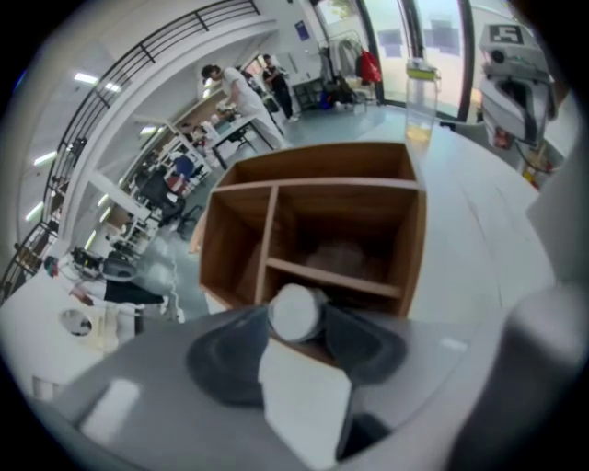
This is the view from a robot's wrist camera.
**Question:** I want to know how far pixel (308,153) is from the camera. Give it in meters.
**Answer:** 0.116m.

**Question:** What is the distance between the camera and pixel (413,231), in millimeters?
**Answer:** 67mm.

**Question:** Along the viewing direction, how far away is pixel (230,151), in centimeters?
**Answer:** 327.6cm.

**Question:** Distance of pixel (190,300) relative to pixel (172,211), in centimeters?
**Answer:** 124.9cm.

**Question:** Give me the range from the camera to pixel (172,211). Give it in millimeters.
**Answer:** 1566mm.

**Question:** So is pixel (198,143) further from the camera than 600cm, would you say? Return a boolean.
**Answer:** False

